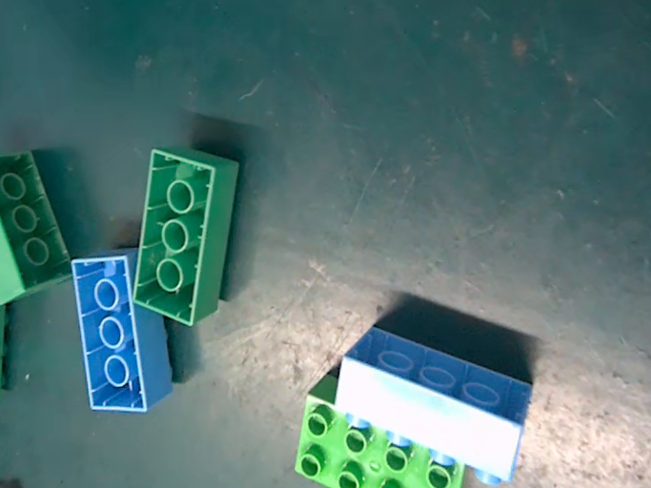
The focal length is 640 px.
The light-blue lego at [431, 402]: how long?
roughly 0.064 m
